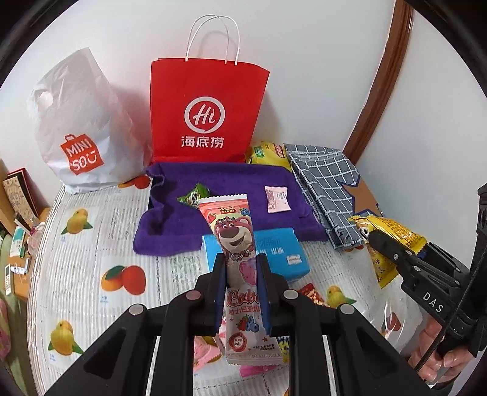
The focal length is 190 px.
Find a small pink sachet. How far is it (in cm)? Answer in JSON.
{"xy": [277, 198], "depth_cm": 41.8}
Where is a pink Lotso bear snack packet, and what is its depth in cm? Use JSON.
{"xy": [235, 240], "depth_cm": 11.7}
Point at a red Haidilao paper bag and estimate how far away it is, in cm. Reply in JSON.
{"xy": [207, 112], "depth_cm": 34.0}
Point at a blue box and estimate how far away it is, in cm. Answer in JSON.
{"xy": [282, 252], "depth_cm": 27.6}
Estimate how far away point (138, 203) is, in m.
0.354
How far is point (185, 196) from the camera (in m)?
0.382
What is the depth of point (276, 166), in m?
0.482
